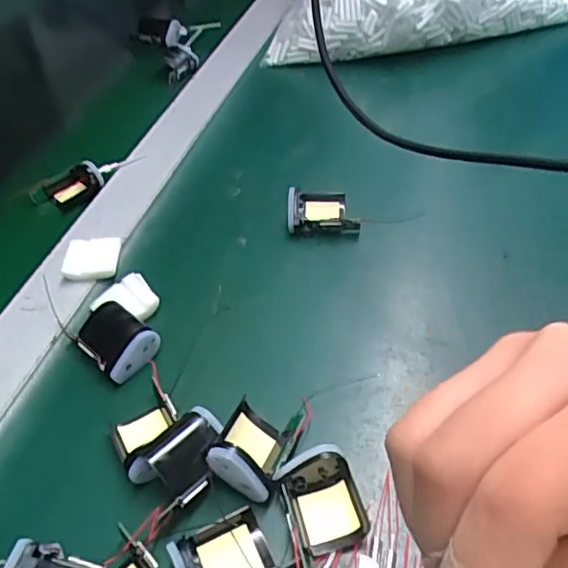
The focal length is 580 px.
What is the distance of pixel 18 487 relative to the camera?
11.98 inches

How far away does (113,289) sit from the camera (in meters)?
0.387

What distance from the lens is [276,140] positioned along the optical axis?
1.750 feet

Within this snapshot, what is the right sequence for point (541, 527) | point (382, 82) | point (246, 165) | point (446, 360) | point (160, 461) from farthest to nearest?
point (382, 82) > point (246, 165) > point (446, 360) > point (160, 461) > point (541, 527)

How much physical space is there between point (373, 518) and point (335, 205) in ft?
0.765

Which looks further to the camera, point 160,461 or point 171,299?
point 171,299

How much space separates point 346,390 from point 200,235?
17.1cm

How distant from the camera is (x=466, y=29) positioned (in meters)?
0.607

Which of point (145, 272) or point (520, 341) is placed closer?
point (520, 341)

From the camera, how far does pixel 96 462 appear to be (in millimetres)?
314

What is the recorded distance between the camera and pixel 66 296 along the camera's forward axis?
39.0cm

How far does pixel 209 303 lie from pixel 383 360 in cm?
12.0

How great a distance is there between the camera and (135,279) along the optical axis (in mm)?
391

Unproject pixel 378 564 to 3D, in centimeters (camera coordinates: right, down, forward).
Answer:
(4.3, 12.7, 26.3)

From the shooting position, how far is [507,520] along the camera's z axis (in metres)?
0.109

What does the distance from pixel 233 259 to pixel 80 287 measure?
0.106 metres

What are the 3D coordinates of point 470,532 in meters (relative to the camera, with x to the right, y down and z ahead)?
(0.036, 0.048, 0.113)

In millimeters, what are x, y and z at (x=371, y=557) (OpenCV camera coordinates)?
(40, 125, 265)

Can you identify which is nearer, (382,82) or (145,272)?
(145,272)

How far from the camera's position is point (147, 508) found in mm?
295

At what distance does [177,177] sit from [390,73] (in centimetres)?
26.7

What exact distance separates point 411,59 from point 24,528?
0.555 m

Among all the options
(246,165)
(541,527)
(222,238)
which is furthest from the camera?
(246,165)
